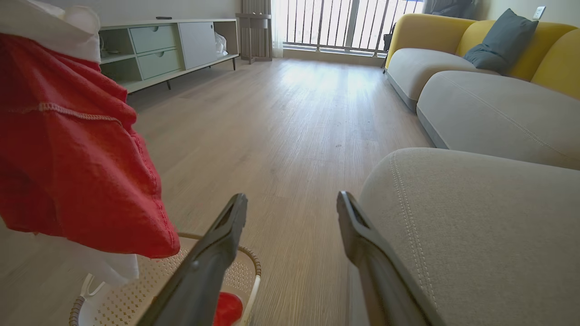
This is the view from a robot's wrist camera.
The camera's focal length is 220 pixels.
Question: Which is closer to where the photo was taken from, the point at [298, 269] or the basket seen at [155, 279]?
Answer: The basket seen at [155, 279]

Question: Find the distance between the seat seen at [476, 217] and the camera.
Answer: Roughly 28.2 centimeters

Question: What's the range from the camera to the point at [199, 14]?
Answer: Roughly 223.1 centimeters

